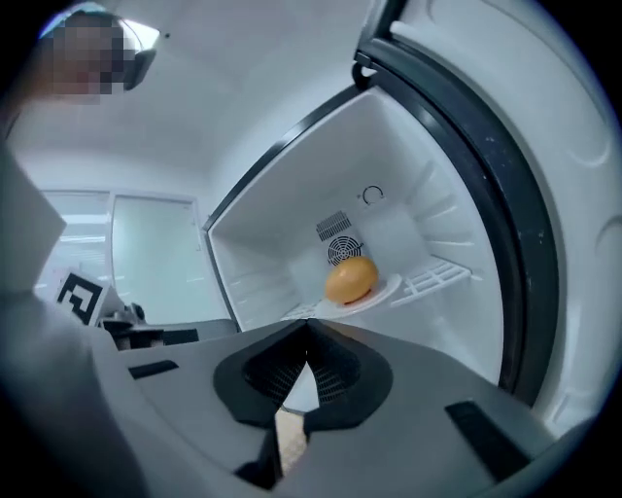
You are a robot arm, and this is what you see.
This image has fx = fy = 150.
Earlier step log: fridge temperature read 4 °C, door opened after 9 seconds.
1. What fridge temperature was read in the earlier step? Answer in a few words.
4 °C
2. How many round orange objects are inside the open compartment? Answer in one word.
One
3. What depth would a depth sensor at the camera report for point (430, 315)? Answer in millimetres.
268 mm
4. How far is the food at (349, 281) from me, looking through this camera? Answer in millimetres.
210 mm
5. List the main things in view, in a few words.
Open fridge, orange fruit-like object, white plate, gripper, black-and-white marker
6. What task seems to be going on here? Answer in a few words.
Moving something in or out of a fridge
